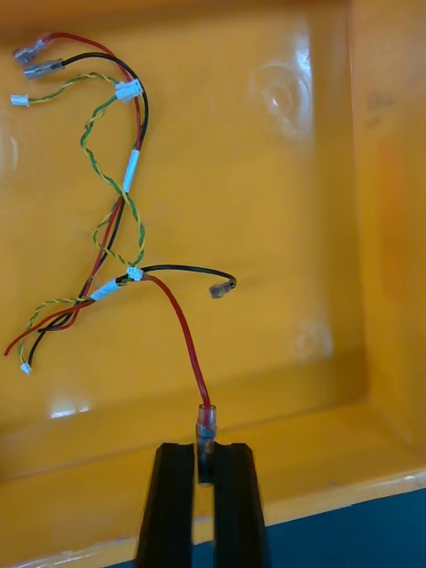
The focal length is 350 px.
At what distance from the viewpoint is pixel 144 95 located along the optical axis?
191mm

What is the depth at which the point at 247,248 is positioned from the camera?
0.222 m

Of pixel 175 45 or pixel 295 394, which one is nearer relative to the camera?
pixel 175 45

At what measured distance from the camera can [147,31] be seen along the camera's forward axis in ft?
0.601

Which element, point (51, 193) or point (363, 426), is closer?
point (51, 193)

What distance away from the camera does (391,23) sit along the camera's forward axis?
0.568ft

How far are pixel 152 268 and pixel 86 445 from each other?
136 mm

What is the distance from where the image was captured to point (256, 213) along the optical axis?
8.53 inches

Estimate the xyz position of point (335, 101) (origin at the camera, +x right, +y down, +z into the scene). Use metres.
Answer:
(0.076, -0.108, 0.205)

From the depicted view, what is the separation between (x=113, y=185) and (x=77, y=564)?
211 mm

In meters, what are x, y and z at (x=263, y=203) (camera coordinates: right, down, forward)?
(0.035, -0.049, 0.216)

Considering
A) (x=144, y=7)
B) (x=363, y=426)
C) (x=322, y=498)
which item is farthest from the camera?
(x=363, y=426)

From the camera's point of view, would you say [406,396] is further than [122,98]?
Yes

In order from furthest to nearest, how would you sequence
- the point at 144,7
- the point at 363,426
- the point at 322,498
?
the point at 363,426 → the point at 322,498 → the point at 144,7

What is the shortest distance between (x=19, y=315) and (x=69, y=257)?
0.049 metres

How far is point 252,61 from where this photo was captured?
19.4 cm

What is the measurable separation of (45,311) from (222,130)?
15.1 cm

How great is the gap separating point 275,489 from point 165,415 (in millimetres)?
85

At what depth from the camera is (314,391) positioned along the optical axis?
25.6cm

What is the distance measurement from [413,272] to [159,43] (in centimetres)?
18.7

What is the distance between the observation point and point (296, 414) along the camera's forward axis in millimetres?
258

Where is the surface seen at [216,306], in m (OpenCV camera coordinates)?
(0.007, 0.015, 0.229)

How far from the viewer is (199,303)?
227 millimetres
